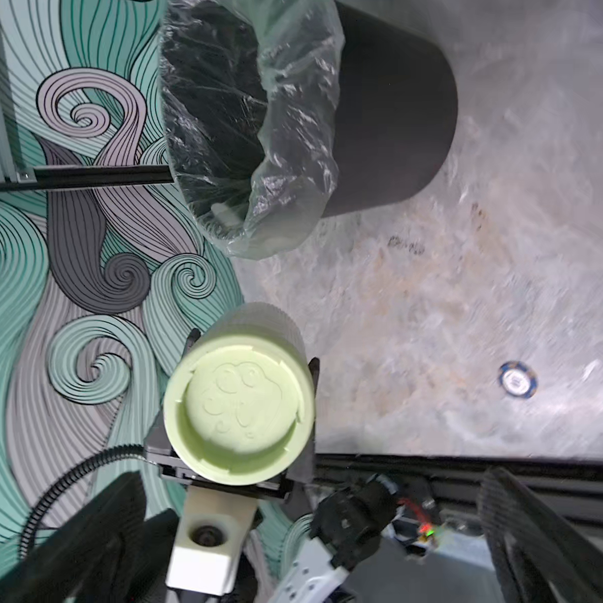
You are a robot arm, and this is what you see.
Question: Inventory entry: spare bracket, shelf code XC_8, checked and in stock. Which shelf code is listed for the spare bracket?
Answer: The spare bracket is listed under shelf code XC_8.

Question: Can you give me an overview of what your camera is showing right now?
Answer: I see a mottled grey surface beside a covering patterned with teal, grey and mauve swirls. There is a dark bin with a clear plastic liner, a container with a pale green top, and a small round blue and white disc. Some mechanical parts and cables are along the bottom, with dark fingers at the lower corners.

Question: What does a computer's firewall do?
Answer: It monitors network traffic and blocks connections that aren't allowed by its rules.

Question: How far are the gripper fingertips from the lid at <239, 410>?
Answer: about 0.100 metres

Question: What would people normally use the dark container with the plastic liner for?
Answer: Holding rubbish

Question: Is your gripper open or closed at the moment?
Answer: My gripper is open, with its two fingers spread wide apart.

